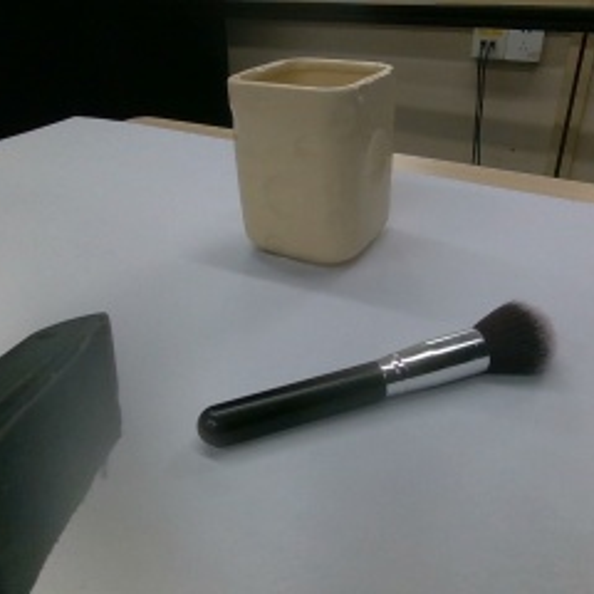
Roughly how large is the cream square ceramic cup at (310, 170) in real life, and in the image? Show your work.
Physical size ~ 13.3 cm
Edges: (310, 60), (310, 261)
Size in pixels = 261 - 60 = 201 px
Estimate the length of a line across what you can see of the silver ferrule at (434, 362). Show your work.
Physical size ~ 2.0 cm
Edges: (428, 340), (440, 383)
Size in pixels = sqrt((440 - 428)**2 + (383 - 340)**2) = 45 px
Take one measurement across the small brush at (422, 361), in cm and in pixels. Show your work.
Physical size ~ 15.5 cm
Edges: (204, 412), (549, 332)
Size in pixels = sqrt((549 - 204)**2 + (412 - 332)**2) = 354 px
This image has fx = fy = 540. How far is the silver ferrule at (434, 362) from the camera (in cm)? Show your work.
Depth = focal length * physical size / size in pixels = 540 * 2.0 / 45 = 24.0 cm
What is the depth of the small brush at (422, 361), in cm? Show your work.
Depth = focal length * physical size / size in pixels = 540 * 15.5 / 354 = 23.6 cm
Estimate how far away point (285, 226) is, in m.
0.328
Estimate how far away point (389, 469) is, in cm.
20.7
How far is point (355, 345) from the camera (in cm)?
27.1
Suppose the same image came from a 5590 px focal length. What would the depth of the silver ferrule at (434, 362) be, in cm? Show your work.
Depth = focal length * physical size / size in pixels = 5590 * 2.0 / 45 = 248.4 cm
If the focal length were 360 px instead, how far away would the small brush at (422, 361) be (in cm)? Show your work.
Depth = focal length * physical size / size in pixels = 360 * 15.5 / 354 = 15.8 cm
